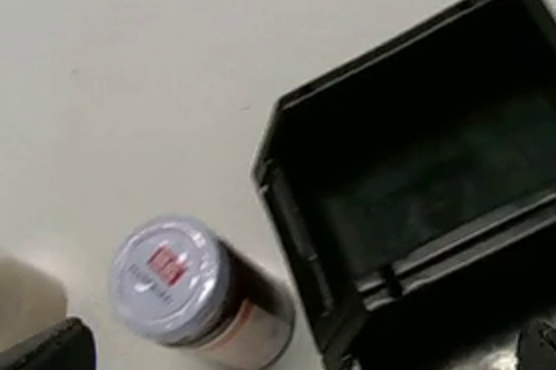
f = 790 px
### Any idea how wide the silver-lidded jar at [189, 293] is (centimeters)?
5.3

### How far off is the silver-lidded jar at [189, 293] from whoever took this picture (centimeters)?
36.3

